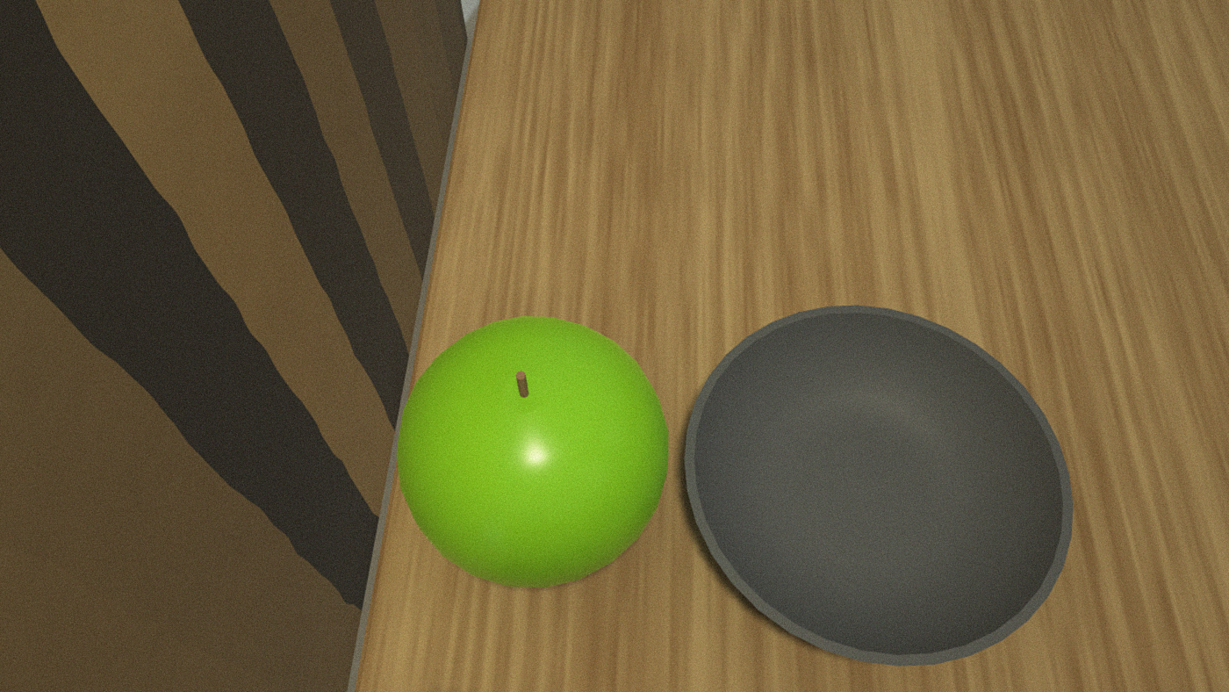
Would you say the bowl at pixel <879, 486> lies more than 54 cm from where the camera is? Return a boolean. false
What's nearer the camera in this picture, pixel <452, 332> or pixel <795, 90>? pixel <452, 332>
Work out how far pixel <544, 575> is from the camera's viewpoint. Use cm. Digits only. 24.6
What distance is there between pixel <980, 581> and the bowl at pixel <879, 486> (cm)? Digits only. 4.3
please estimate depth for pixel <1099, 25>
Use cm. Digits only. 41.9
